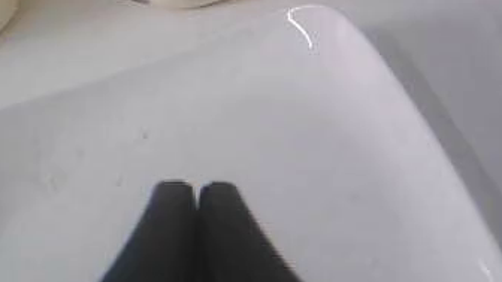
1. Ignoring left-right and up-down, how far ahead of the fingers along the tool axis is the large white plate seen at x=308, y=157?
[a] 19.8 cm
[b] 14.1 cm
a
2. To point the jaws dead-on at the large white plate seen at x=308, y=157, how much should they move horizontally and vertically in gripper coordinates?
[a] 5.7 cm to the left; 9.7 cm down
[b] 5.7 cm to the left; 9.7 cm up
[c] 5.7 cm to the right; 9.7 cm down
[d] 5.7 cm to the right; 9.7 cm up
c
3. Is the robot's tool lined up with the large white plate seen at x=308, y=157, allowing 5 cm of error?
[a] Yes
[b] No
b
